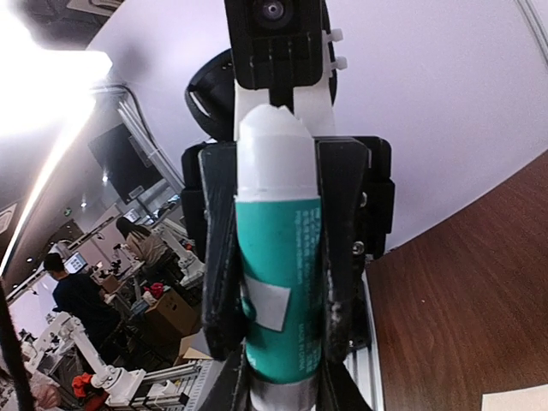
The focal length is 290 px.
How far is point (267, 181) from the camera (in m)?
0.067
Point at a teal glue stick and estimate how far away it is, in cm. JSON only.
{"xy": [278, 205], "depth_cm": 6.6}
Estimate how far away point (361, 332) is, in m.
0.492
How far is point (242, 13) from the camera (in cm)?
8.8
